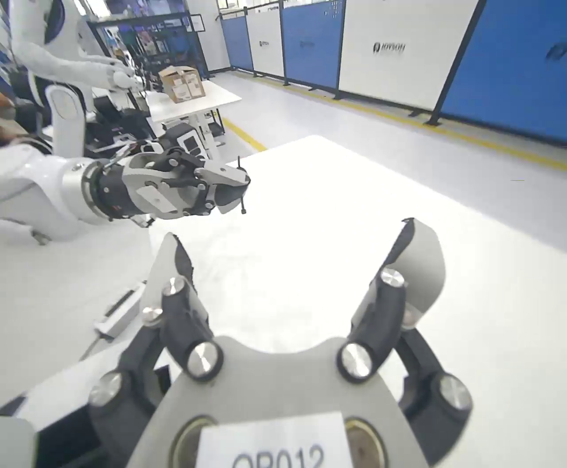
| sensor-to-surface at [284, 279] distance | 328 mm |
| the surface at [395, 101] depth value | 2170 mm |
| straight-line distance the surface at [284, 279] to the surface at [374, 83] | 2744 mm |
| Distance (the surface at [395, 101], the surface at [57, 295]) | 3264 mm |
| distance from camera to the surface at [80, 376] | 548 mm |
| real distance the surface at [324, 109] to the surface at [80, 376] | 2836 mm |
